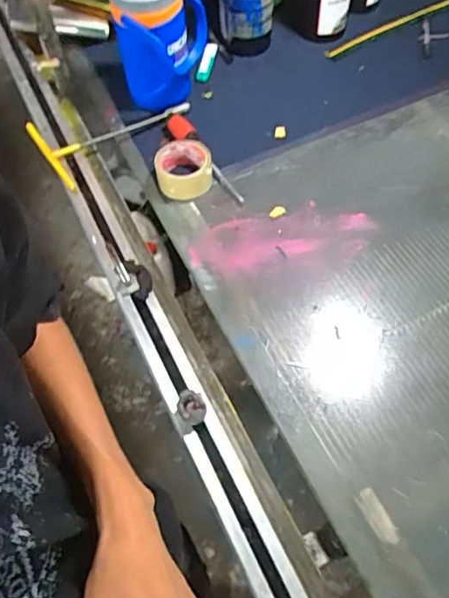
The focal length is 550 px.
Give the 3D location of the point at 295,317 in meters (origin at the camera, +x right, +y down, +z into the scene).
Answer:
(0.105, 0.028, 0.806)

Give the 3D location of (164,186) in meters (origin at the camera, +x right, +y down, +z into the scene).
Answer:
(-0.101, -0.189, 0.931)

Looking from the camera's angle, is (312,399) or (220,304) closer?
(312,399)

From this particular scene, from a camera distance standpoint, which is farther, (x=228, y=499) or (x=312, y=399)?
(x=312, y=399)

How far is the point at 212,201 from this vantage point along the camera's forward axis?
3.000ft

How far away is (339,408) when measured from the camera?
72.4cm

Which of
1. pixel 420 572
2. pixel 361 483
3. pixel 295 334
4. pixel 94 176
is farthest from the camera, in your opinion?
pixel 94 176

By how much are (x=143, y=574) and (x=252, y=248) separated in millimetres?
577

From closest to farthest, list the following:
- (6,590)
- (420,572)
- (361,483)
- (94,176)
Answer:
(6,590) < (420,572) < (361,483) < (94,176)

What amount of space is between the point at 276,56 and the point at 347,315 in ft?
2.129

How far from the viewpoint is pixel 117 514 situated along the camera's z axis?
0.394 metres

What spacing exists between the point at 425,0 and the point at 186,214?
2.583ft

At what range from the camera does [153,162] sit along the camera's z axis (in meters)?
0.944

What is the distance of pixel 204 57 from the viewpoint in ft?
3.643

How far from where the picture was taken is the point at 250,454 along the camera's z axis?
27.68 inches

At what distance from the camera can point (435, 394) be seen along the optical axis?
73.0 cm

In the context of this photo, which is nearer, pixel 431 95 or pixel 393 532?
pixel 393 532

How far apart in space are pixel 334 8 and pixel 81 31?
1.698ft

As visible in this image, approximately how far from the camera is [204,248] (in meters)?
0.876

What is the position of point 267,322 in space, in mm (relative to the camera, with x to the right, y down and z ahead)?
(63, 36, 807)

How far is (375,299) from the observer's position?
0.814 meters

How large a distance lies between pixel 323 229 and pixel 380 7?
630 mm

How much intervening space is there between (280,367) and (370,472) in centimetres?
18.1
